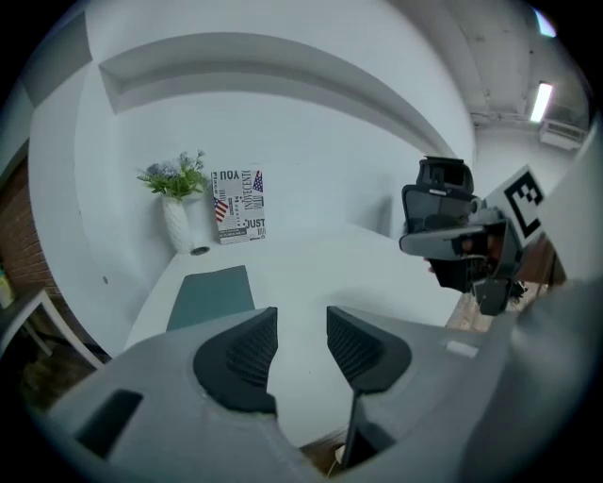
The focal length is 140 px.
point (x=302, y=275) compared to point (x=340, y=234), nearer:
Point (x=302, y=275)
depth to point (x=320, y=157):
58 cm
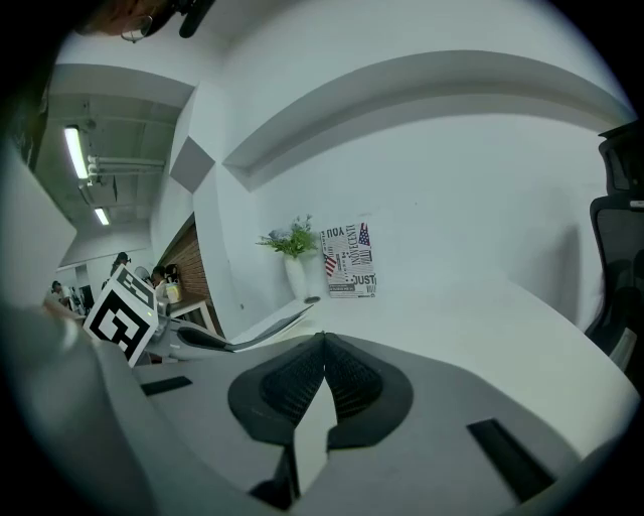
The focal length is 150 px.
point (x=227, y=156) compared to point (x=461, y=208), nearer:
Point (x=461, y=208)
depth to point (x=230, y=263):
65 cm
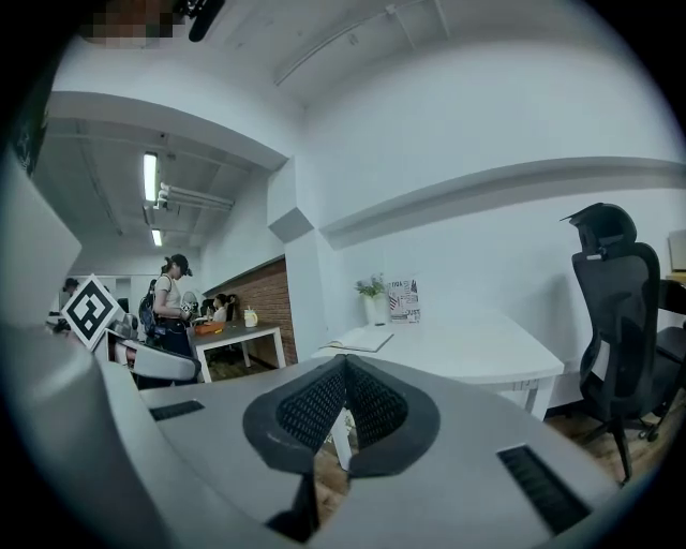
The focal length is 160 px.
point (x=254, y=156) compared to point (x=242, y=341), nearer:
Point (x=254, y=156)
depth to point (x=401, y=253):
99 cm
